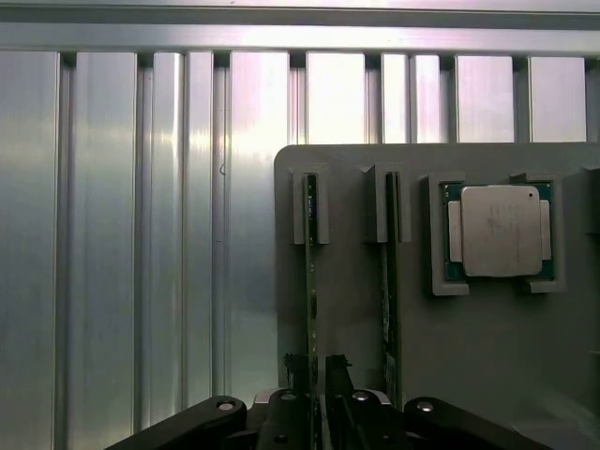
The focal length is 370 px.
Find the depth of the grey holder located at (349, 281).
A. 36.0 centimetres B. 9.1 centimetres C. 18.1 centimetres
C
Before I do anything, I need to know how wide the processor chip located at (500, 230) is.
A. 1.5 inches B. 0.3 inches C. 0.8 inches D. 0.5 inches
A
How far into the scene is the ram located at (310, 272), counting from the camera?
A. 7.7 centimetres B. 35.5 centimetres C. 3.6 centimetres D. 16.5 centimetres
D
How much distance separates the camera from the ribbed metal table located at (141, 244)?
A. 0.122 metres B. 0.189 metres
B
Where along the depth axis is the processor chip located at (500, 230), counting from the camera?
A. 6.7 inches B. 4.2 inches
A
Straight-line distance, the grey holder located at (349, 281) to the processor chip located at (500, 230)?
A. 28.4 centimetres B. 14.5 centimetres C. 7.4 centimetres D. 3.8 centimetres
C
